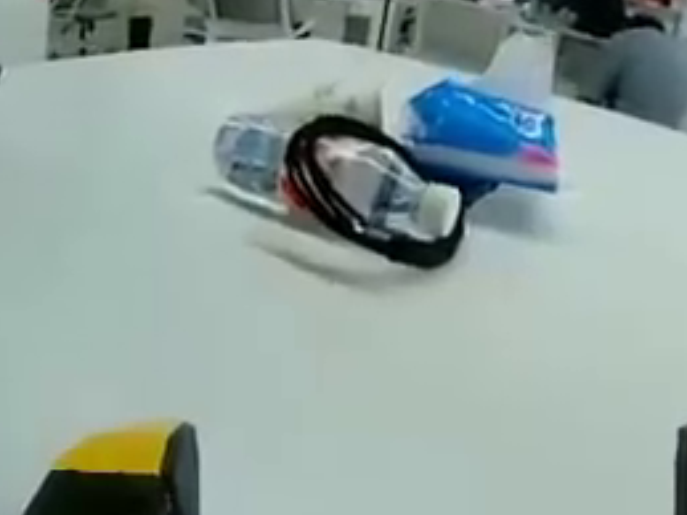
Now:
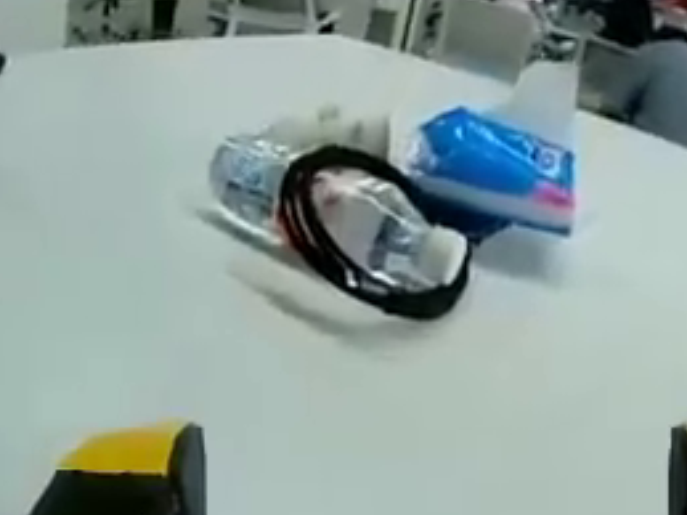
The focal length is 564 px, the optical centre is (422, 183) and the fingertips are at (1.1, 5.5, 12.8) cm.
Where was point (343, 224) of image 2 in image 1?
[346, 181]
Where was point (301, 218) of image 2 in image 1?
[308, 179]
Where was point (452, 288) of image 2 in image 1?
[449, 239]
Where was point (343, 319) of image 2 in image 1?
[349, 270]
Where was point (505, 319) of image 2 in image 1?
[499, 273]
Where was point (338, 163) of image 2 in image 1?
[336, 131]
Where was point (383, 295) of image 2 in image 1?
[387, 242]
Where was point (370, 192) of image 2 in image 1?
[368, 155]
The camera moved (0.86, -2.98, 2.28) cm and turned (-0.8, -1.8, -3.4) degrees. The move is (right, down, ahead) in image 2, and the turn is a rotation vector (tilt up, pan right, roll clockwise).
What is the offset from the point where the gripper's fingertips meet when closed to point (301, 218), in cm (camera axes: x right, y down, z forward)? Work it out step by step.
Match in image 1: (308, 179)
Lens distortion: small
Corrected for the turn = (308, 179) rotated by (0.8, 1.8, 3.4) degrees = (327, 165)
Disparity in y = 165 - 218 = -53 px
Pixels from centre = 165 - 183 = -18 px
Depth = (focal length × move down - pixels from centre × move ahead) / disparity = (564 × (-2.98) - (-18) × 2.28) / (-53) = (-1680.72 - (-41.04)) / (-53) = -1639.68 / (-53) = 30.9 cm
Right of the camera = (x - centre x) × depth / focal length = (301 - 422) × 30.9 / 564 = -6.6 cm
Down from the camera = (y - centre y) × depth / focal length = (218 - 183) × 30.9 / 564 = 1.9 cm
From the fingertips = (right, down, depth) - fingertips = (-6.6, 1.9, 30.9) - (1.1, 5.5, 12.8) = (-7.7, -3.6, 18.1) cm
Between the fingers? no
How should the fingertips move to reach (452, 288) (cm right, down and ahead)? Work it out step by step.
Match in image 1: (449, 239)
Lens distortion: small
Corrected for the turn = (449, 239) rotated by (0.8, 1.8, 3.4) degrees = (464, 233)
Disparity in y = 233 - 288 = -55 px
Pixels from centre = 233 - 183 = 50 px
Depth = (focal length × move down - pixels from centre × move ahead) / disparity = (564 × (-2.98) - 50 × 2.28) / (-55) = (-1680.72 - 114) / (-55) = -1794.72 / (-55) = 32.6 cm
Right of the camera = (x - centre x) × depth / focal length = (452 - 422) × 32.6 / 564 = 1.7 cm
Down from the camera = (y - centre y) × depth / focal length = (288 - 183) × 32.6 / 564 = 6.1 cm
From the fingertips = (right, down, depth) - fingertips = (1.7, 6.1, 32.6) - (1.1, 5.5, 12.8) = (0.6, 0.6, 19.8) cm
Between the fingers? no
